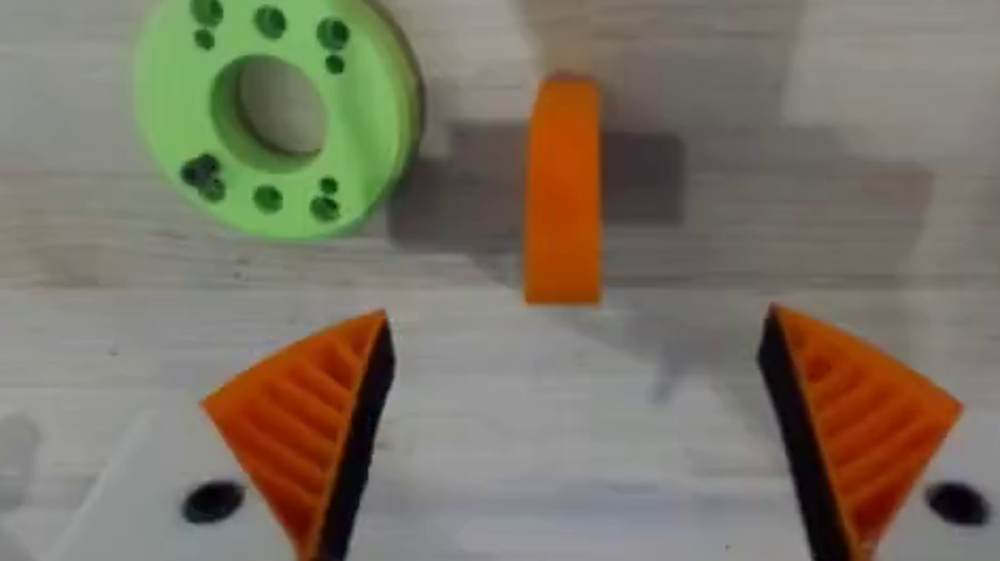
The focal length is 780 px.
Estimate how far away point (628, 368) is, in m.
0.312
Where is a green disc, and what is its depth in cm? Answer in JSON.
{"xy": [279, 11], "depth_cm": 24.5}
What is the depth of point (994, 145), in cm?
26.7
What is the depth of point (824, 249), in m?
0.286
